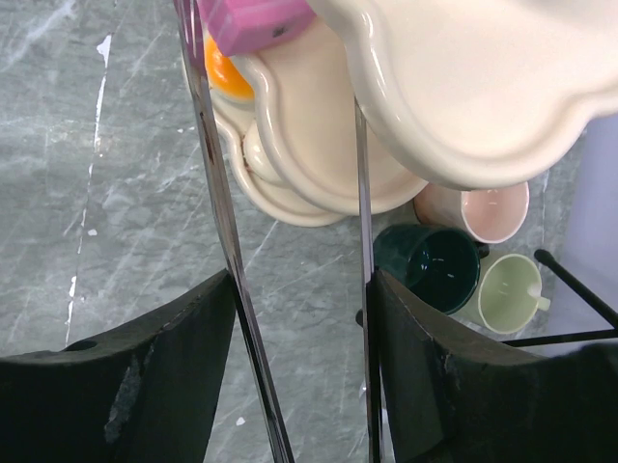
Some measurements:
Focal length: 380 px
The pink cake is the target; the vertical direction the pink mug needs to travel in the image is up.
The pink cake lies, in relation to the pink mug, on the left side of it in the image.
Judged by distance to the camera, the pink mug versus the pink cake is farther.
